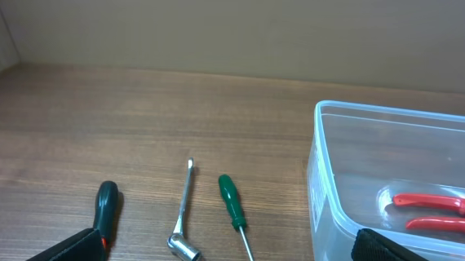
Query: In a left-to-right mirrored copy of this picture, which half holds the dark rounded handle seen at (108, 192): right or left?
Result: right
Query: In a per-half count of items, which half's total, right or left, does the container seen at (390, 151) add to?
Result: right
